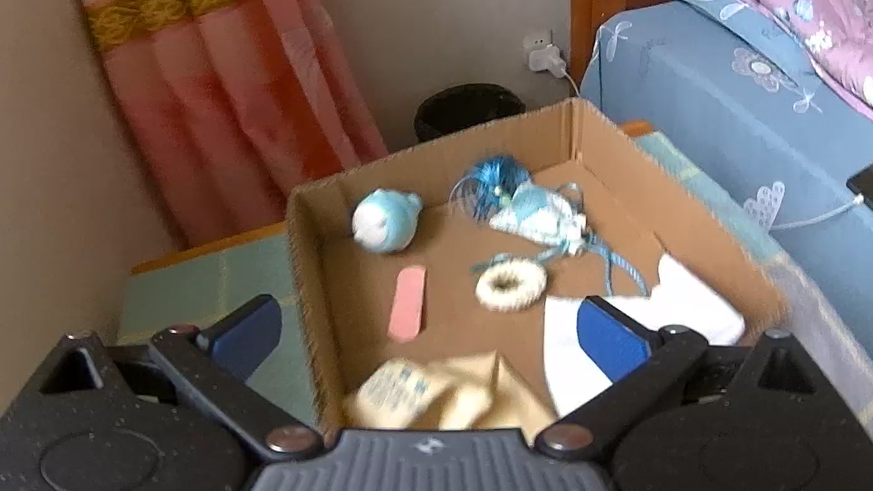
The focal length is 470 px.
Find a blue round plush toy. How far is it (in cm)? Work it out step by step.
Location: (386, 219)
Edges: (352, 216), (417, 226)
Size in the image = sqrt((417 - 352)^2 + (226 - 216)^2) = 66 px
Actual size: about 4.9 cm
Distance from the camera = focal length * actual size / size in the image = 470 * 4.9 / 66 = 34.9 cm
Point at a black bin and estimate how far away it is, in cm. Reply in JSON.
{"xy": [467, 109], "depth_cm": 116.6}
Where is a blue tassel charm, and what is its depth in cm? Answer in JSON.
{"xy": [499, 176], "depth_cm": 37.6}
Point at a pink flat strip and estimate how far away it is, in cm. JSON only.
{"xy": [408, 302], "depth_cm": 32.3}
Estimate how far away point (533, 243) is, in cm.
35.3
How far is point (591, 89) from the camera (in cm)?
106.3
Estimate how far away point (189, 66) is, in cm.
54.2
